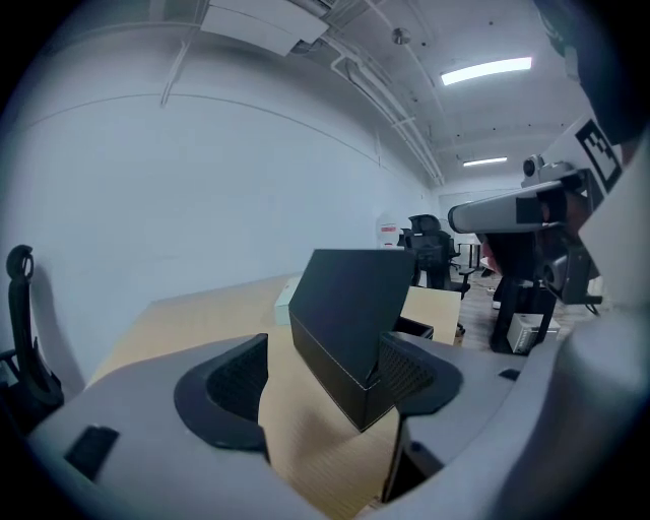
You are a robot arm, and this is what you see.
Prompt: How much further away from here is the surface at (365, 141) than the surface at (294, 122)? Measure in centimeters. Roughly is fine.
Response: approx. 72 cm

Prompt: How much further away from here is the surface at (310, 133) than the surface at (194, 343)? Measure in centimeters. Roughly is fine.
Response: approx. 96 cm

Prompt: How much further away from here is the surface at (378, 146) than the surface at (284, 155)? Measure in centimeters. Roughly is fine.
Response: approx. 99 cm

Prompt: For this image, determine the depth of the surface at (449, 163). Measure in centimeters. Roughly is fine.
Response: approx. 347 cm

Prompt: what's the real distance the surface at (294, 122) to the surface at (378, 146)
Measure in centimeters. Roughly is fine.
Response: approx. 158 cm

